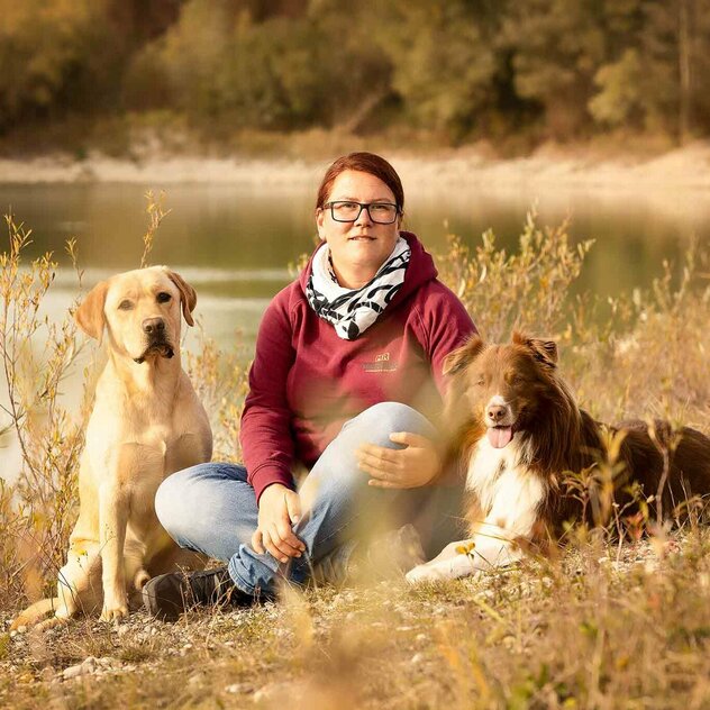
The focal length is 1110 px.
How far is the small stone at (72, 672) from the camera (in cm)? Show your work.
Edges: (62, 676), (83, 667)
Real size ~ 7.3 cm
Size in the image = sqrt((83 - 62)**2 + (676 - 667)**2) = 23 px
Distance from the camera = focal length * real size / size in the image = 1110 * 7.3 / 23 = 352.3 cm
